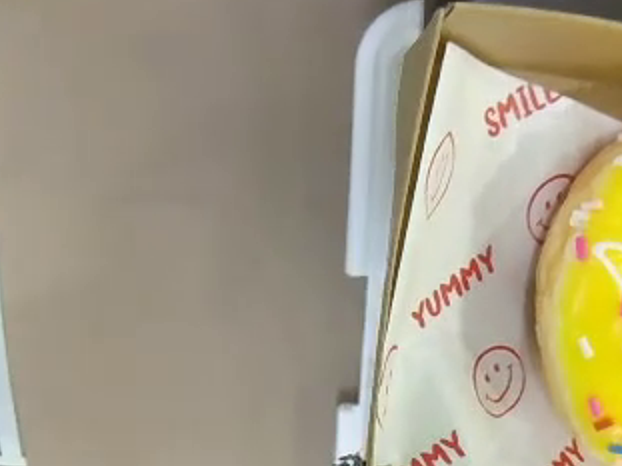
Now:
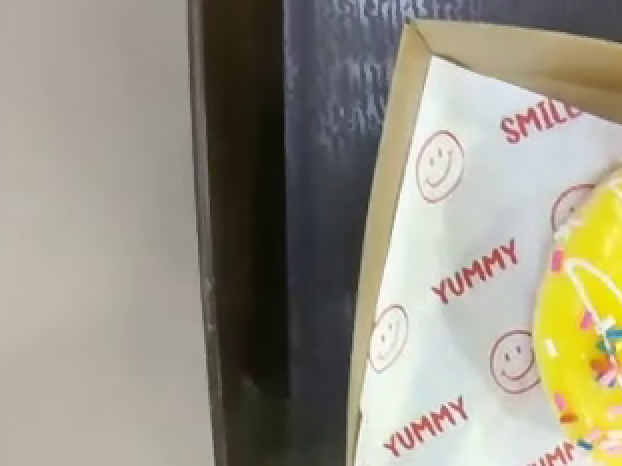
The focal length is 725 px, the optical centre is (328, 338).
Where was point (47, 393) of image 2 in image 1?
[126, 331]
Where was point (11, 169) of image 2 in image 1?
[115, 120]
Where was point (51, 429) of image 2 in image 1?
[126, 365]
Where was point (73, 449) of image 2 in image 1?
[145, 384]
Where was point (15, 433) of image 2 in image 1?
[88, 370]
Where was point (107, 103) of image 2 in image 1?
[215, 67]
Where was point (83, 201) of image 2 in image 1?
[183, 153]
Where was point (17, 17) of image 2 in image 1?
out of view
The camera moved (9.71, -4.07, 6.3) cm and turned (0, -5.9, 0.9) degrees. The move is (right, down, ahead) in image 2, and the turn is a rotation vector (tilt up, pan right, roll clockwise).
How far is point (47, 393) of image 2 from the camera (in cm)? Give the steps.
Match in image 1: (126, 331)
Lens distortion: too large to triangulate
Estimated depth ≈ 46.5 cm
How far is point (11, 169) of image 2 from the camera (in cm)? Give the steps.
Match in image 1: (115, 120)
Lens distortion: too large to triangulate
Estimated depth ≈ 40.7 cm
